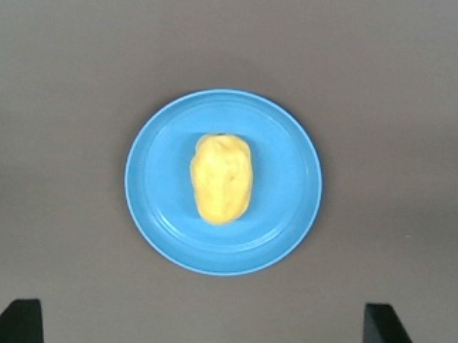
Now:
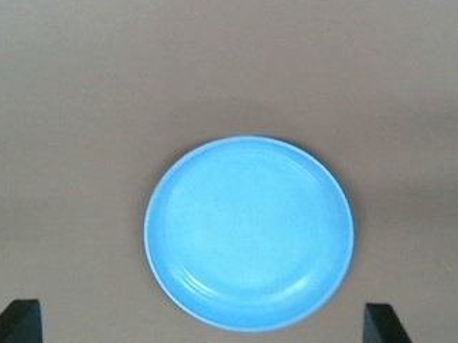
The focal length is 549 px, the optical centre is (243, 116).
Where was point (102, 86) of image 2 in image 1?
[99, 30]
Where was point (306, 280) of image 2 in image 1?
[273, 233]
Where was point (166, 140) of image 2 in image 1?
[154, 87]
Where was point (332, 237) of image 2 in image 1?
[302, 195]
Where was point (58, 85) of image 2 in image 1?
[57, 24]
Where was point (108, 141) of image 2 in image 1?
[99, 83]
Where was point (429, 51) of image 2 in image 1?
[410, 28]
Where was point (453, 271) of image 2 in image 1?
[411, 238]
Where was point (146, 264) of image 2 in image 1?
[124, 205]
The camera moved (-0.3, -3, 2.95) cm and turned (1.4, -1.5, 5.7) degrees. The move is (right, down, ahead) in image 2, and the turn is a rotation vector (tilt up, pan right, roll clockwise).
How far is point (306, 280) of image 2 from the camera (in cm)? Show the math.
In image 1: (273, 233)
Lens distortion: small
Without the rotation = (273, 233) rotated by (-1.4, 1.5, -5.7) degrees = (300, 243)
Shift in y = 243 - 280 = -37 px
Pixels from centre = 243 - 116 = 127 px
Depth = (focal length * move down - pixels from centre * move ahead) / shift = (549 * (-3) - 127 * 2.95) / (-37) = (-1647 - 374.65) / (-37) = -2021.65 / (-37) = 54.6 cm
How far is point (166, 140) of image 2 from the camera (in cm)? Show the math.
In image 1: (154, 87)
Lens distortion: small
Without the rotation = (154, 87) rotated by (-1.4, 1.5, -5.7) degrees = (167, 109)
Shift in y = 109 - 140 = -31 px
Pixels from centre = 109 - 116 = -7 px
Depth = (focal length * move down - pixels from centre * move ahead) / shift = (549 * (-3) - (-7) * 2.95) / (-31) = (-1647 - (-20.65)) / (-31) = -1626.35 / (-31) = 52.5 cm
